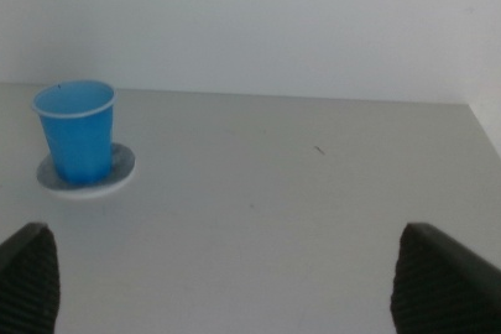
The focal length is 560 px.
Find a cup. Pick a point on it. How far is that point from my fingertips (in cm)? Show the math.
Where the fingertips would meet: pixel (226, 265), depth ≈ 11.9 cm
Cup: pixel (72, 104), depth ≈ 48.9 cm
Forward = object depth - fingertip depth = 48.9 - 11.9 = 37.0 cm
Right of the fingertips ≈ -11.2 cm
Down from the fingertips ≈ -4.1 cm
Distance = sqrt(forward^2 + right^2 + down^2) = sqrt(37.0^2 + (-11.2)^2 + (-4.1)^2) = 38.9 cm
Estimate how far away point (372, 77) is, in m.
0.623
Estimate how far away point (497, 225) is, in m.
0.438
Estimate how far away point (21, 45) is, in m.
0.677
